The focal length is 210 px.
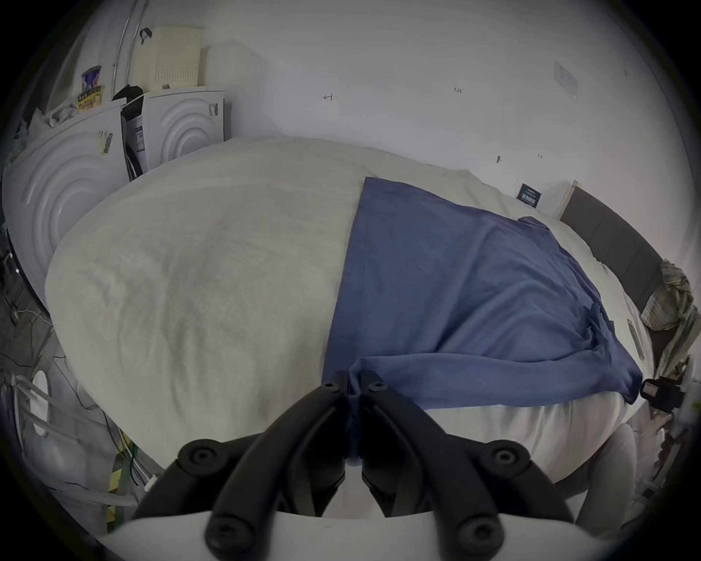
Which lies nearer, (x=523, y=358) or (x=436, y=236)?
(x=523, y=358)

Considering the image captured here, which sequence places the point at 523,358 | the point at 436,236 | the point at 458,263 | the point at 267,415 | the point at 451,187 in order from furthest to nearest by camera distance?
the point at 451,187
the point at 436,236
the point at 458,263
the point at 523,358
the point at 267,415

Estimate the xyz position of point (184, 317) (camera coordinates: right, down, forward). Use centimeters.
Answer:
(-14.2, 3.1, 13.9)

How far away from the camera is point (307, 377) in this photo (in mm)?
129

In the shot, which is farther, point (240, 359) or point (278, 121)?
point (278, 121)

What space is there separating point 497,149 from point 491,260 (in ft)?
3.487

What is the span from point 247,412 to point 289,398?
0.098 ft

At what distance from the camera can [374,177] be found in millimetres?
424

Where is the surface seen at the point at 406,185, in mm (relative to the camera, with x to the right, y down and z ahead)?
(118, -203, 403)

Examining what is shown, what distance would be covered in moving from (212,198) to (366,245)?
0.271 metres

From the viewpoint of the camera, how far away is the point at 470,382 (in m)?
0.129

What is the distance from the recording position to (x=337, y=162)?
0.489 m

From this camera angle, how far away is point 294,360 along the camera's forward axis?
0.136m

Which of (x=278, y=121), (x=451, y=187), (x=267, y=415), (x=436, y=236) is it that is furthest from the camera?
(x=278, y=121)

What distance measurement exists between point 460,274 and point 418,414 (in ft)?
0.654

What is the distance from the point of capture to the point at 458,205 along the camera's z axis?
0.396 meters

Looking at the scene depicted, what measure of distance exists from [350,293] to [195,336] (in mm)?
138

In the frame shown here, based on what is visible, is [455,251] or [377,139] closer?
[455,251]

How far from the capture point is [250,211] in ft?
0.863

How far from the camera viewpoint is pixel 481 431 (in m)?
0.117

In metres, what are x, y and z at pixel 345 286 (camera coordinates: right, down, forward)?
(-0.005, 0.005, 0.193)

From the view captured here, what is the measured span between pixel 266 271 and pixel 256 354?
0.085 meters

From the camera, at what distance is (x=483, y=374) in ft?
0.433
